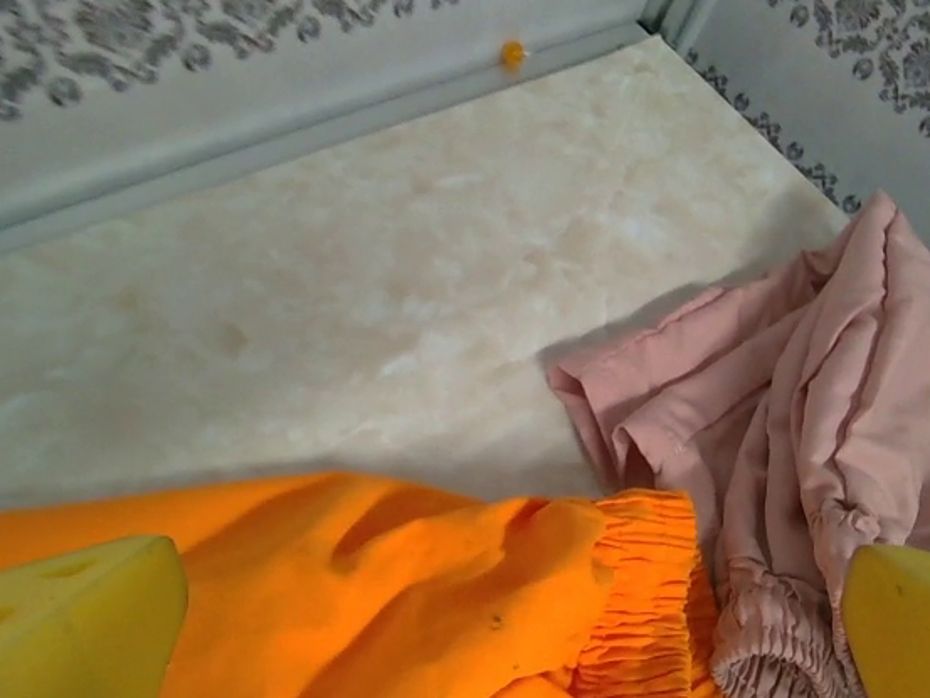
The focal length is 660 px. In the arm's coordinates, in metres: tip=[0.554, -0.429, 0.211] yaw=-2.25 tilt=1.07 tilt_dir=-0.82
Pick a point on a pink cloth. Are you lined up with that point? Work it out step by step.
Pink cloth: pixel (843, 402)
Spot straight below the gripper: (405, 680)
Gap right in the image: about 0.171 m
Gap up in the image: about 0.108 m
Image right, in the arm's axes = (cos(yaw), sin(yaw)) = (cos(-2.25), sin(-2.25)) = (-0.628, -0.778)
Image up, in the arm's axes = (-sin(yaw), cos(yaw)) = (0.778, -0.628)
Move = gap right * image right + gap up * image up = 0.171 * (-0.628, -0.778) + 0.108 * (0.778, -0.628) = (-0.023, -0.201) m
New position = tip + move = (0.554, -0.429) + (-0.023, -0.201) = (0.531, -0.630) m
Length of the move = sqrt((-0.023)^2 + (-0.201)^2) = 0.202 m
Lined up (within 0.02 m)? 0.202 >= 0.02, so no
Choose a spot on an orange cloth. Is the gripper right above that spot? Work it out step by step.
Orange cloth: pixel (360, 601)
Spot straight below the gripper: (405, 680)
Gap right in the image: about -0.014 m
Gap up in the image: about 0.024 m
Image right, in the arm's axes = (cos(yaw), sin(yaw)) = (cos(-2.25), sin(-2.25)) = (-0.628, -0.778)
Image up, in the arm's axes = (-sin(yaw), cos(yaw)) = (0.778, -0.628)
Move = gap right * image right + gap up * image up = -0.014 * (-0.628, -0.778) + 0.024 * (0.778, -0.628) = (0.027, -0.004) m
New position = tip + move = (0.554, -0.429) + (0.027, -0.004) = (0.581, -0.433) m
Length of the move = sqrt(0.027^2 + (-0.004)^2) = 0.027 m
Lined up (within 0.02 m)? 0.027 >= 0.02, so no
